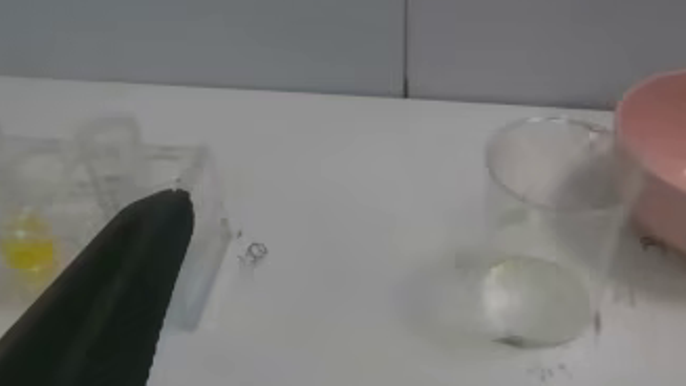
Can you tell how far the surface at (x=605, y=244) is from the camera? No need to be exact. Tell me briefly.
That's 335 mm.
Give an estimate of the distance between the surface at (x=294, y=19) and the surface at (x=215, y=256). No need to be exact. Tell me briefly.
Roughly 212 mm.
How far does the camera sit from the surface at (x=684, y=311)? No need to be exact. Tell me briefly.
About 390 mm from the camera.
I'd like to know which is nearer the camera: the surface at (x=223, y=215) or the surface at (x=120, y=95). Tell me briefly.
It looks like the surface at (x=223, y=215) is nearer.
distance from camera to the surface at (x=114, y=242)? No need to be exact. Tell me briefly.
Roughly 104 mm.
